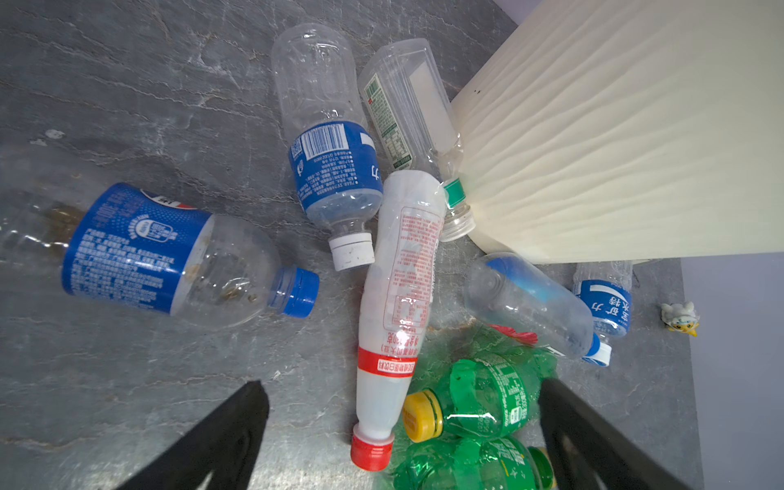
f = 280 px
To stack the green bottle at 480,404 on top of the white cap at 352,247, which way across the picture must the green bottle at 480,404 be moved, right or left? left
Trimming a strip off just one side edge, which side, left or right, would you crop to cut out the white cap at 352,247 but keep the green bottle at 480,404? left
